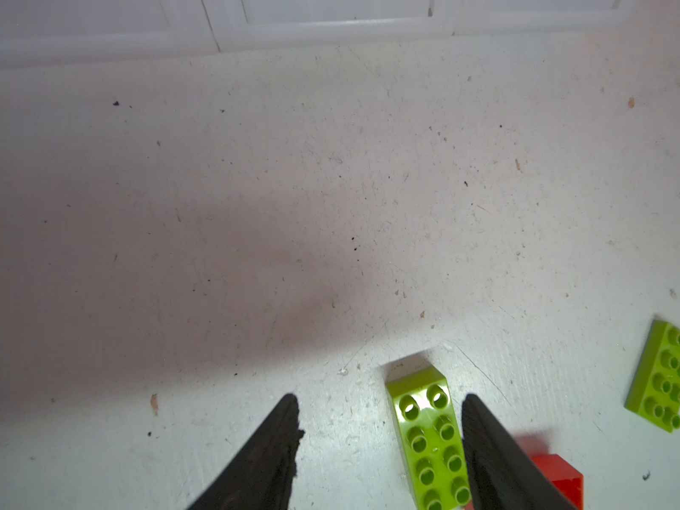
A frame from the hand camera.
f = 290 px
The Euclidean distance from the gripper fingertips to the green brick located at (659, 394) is 219mm.
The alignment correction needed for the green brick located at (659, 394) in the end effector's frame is 191mm right and 81mm down.
